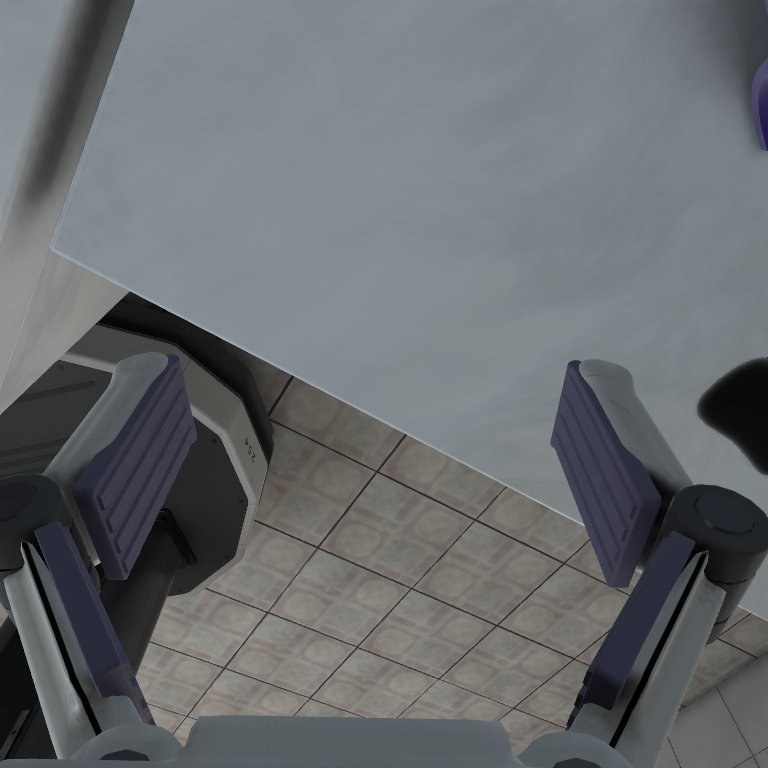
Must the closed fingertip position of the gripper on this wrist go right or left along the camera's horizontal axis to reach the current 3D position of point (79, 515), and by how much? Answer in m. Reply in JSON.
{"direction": "left", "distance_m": 0.053}

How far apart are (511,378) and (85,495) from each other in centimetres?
22.3

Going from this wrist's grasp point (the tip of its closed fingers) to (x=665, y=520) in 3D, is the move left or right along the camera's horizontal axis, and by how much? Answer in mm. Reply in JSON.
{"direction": "right", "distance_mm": 50}

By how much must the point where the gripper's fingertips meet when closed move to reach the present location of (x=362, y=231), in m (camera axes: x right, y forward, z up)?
(-0.007, 0.115, 0.071)

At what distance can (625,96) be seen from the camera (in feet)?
0.741

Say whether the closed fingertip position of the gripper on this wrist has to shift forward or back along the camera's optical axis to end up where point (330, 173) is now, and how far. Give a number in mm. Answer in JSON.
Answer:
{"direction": "forward", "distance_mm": 103}

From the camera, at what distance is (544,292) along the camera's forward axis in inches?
10.46

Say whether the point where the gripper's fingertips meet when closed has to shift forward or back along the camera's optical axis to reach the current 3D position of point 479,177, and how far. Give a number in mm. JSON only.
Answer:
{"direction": "forward", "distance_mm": 104}

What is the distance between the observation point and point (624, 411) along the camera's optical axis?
0.114 m

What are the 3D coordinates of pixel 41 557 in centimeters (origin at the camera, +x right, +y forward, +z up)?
(-5.5, 9.3, -2.8)

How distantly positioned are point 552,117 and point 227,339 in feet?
0.561

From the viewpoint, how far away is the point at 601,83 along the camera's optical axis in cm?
22.4

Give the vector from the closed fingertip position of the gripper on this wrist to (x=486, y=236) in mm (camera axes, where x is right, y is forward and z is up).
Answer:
(47, 116, 70)

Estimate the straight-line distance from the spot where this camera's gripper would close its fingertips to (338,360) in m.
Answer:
0.148

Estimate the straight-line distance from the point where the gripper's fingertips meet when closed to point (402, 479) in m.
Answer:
1.186

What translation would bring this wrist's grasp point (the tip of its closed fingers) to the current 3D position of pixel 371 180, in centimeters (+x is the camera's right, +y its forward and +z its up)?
(-0.3, 10.4, 9.0)

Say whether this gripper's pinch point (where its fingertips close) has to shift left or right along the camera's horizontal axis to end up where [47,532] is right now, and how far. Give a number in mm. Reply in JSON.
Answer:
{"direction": "left", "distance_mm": 49}

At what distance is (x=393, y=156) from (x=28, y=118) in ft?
0.465

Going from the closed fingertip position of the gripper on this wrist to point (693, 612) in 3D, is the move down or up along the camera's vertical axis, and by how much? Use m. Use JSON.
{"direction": "down", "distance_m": 0.028}

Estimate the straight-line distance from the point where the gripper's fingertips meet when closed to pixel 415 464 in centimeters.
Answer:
116.1
